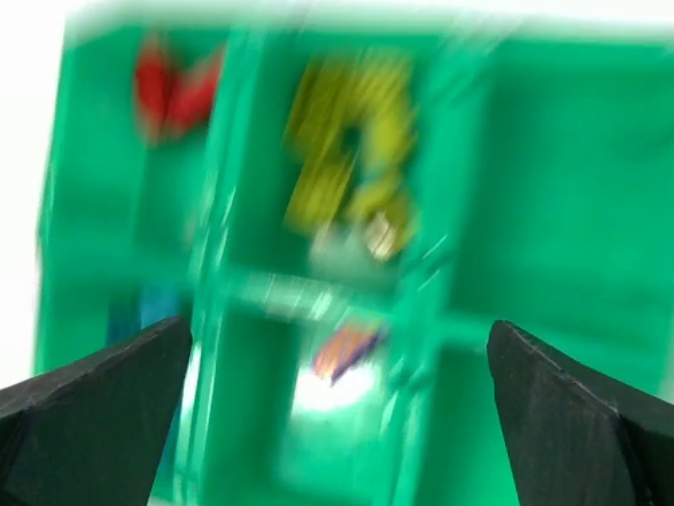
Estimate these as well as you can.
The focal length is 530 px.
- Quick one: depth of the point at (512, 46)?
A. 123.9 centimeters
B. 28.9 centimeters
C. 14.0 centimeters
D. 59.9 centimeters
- B.
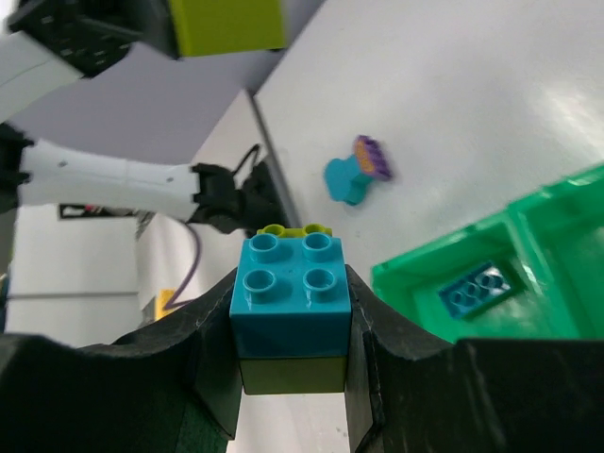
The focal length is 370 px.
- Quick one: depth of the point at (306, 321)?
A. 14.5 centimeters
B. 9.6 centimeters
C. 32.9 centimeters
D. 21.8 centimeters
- B.
